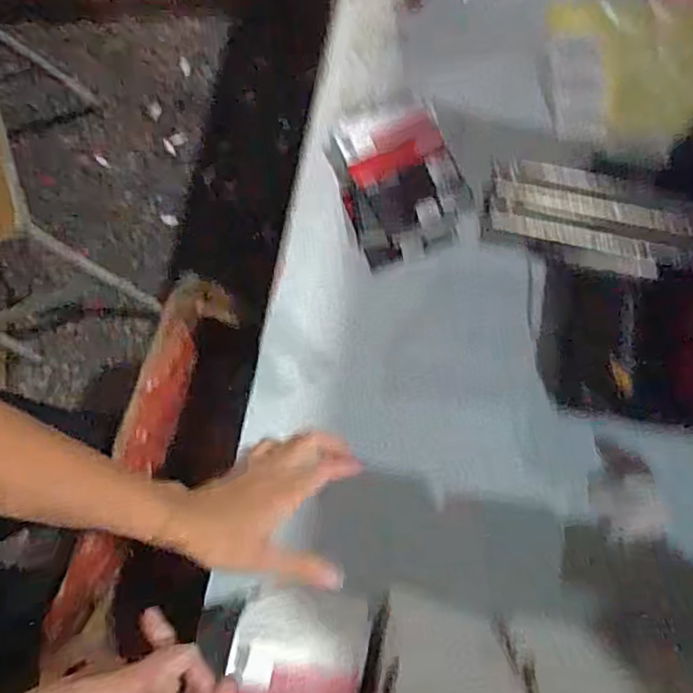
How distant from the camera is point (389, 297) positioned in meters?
0.608

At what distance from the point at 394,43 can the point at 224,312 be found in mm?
369

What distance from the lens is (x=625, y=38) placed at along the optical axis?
24.53 inches

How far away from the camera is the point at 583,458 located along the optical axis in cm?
55.2

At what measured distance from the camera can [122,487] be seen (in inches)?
16.03

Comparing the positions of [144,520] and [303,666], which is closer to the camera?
[144,520]

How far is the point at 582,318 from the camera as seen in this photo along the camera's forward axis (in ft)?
1.799

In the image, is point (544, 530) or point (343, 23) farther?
point (343, 23)

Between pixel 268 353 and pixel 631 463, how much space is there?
36.9 centimetres

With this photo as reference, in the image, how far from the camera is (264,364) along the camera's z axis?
1.969 ft

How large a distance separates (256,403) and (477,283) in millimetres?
250

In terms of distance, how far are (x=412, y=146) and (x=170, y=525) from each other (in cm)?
42.1

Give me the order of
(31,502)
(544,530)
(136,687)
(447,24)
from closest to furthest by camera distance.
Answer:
1. (136,687)
2. (31,502)
3. (544,530)
4. (447,24)

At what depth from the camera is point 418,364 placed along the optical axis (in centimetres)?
59.4

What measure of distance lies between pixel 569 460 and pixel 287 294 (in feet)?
1.060

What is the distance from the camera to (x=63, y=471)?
1.292 ft

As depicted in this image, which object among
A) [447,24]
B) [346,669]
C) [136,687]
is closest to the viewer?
[136,687]

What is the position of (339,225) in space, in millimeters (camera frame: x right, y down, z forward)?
(-6, -127, 615)

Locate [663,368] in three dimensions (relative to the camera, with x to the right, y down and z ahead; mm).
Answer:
(294, 20, 528)

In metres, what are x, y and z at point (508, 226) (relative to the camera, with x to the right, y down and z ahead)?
(0.143, -0.106, 0.506)

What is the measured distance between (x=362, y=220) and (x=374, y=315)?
0.099 metres

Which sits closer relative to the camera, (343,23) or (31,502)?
(31,502)

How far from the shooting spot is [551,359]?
55.6cm
